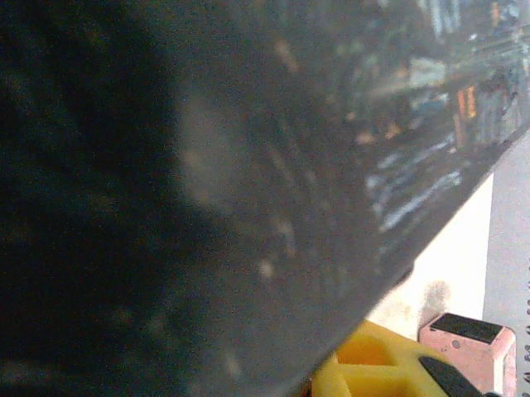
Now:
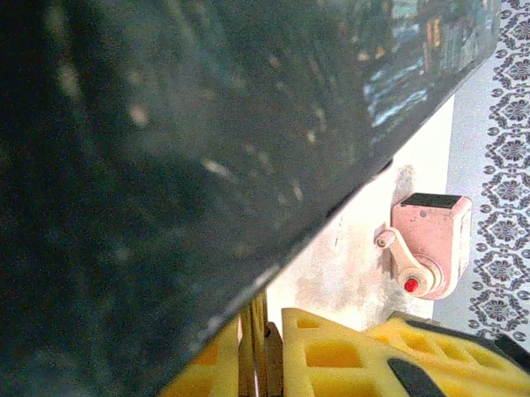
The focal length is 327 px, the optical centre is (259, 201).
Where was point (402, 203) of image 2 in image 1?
[431, 327]
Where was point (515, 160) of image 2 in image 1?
out of view
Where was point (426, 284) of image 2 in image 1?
out of view
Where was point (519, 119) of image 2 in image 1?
out of view
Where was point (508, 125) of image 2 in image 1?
out of view
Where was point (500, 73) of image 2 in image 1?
out of view
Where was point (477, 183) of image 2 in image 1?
[522, 299]
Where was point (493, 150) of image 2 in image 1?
out of view
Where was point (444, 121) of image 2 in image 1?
[480, 230]
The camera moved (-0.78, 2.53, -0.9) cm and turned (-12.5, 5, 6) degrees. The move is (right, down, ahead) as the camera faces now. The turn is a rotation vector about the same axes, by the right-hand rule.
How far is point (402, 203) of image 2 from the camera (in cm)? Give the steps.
In image 1: (431, 327)
Lens distortion: small
Without the rotation = (431, 327) rotated by (12.5, -5, -6) degrees = (396, 232)
Disparity in y = 232 - 203 = 29 px
Pixels from centre = 232 - 201 = 31 px
Depth = (focal length · move down - pixels from centre · move ahead) / disparity = (327 · 2.53 - 31 · (-0.9)) / 29 = (827.31 - (-27.9)) / 29 = 855.21 / 29 = 29.5 cm
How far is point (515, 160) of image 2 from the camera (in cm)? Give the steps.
In image 1: out of view, so can't triangulate
Depth by eye ≈ 47.6 cm
